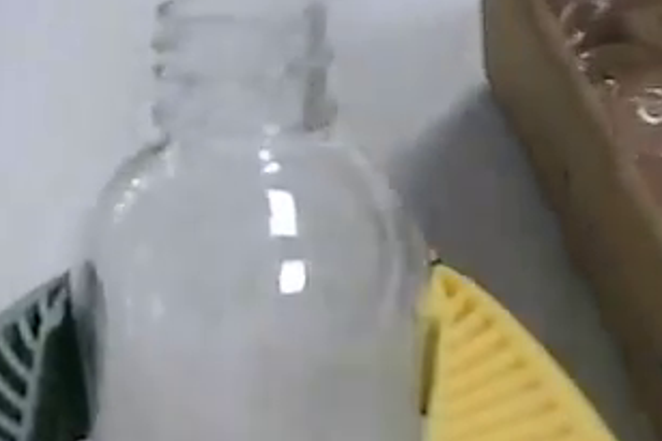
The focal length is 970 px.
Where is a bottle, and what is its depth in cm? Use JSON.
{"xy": [254, 272], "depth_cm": 10.4}
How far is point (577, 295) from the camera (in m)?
0.220
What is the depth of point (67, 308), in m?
0.118
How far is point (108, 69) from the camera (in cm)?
28.9
